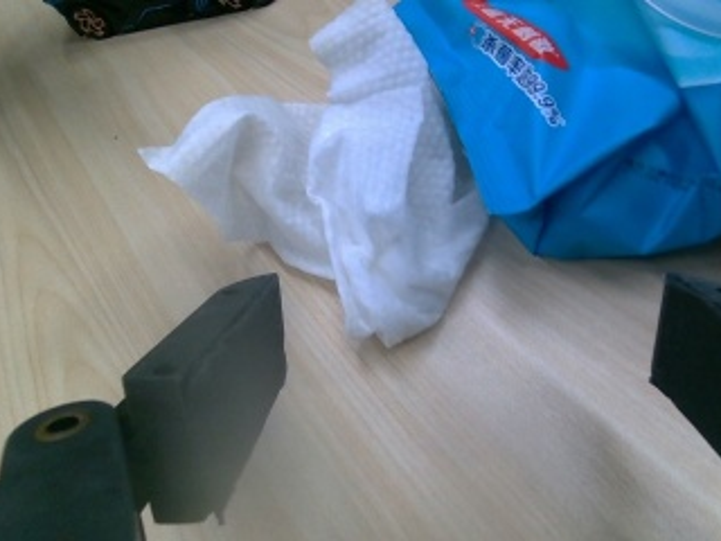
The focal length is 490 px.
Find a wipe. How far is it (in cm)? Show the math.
Position in the image: (334, 179)
Endpoints: (281, 103), (432, 322)
Size in pixels = √((432 − 281)² + (322 − 103)²) = 266 px
Real size ≈ 9.1 cm
Distance from the camera = focal length × real size ÷ size in pixels = 490 × 9.1 ÷ 266 = 16.8 cm
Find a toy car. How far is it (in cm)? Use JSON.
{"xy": [98, 23], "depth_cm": 29.2}
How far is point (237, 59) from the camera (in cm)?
26.4
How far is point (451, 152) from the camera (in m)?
0.165
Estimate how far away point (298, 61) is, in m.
0.253
